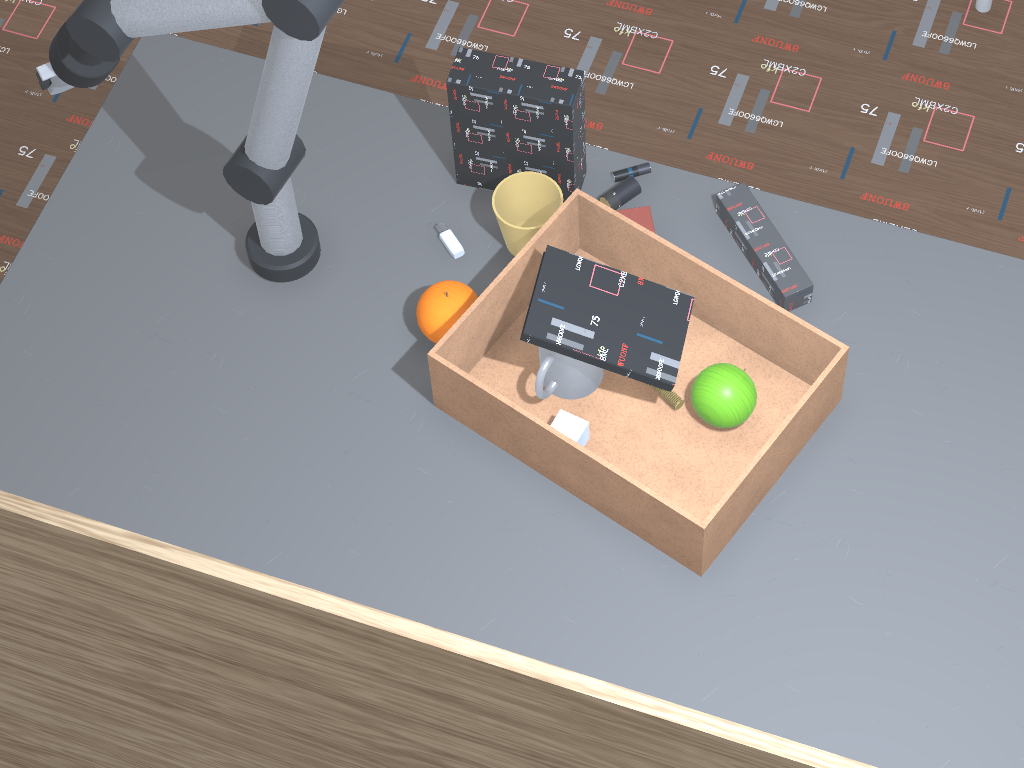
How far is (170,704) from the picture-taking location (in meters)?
2.84

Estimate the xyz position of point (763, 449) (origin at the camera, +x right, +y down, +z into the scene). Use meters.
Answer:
(0.290, 0.075, 2.642)

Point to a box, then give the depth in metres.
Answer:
(516, 120), 2.854 metres

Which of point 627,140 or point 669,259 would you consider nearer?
point 669,259

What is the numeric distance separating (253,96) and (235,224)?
0.21 meters

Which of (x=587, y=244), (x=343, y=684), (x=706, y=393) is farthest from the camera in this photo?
(x=587, y=244)

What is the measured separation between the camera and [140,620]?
2632 millimetres

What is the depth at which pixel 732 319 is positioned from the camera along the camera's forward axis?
9.266 ft

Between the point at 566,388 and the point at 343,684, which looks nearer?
the point at 343,684

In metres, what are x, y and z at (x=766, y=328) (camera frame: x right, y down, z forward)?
(0.309, -0.067, 2.787)

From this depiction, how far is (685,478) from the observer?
9.053ft

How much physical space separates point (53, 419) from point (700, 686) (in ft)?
2.85

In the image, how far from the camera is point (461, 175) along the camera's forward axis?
298.7cm

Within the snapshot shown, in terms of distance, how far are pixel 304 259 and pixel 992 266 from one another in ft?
2.86

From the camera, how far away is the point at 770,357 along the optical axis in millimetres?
2833

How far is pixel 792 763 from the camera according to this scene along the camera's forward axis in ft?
7.59

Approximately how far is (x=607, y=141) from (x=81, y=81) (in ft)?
4.80

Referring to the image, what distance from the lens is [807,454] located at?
2.77 meters
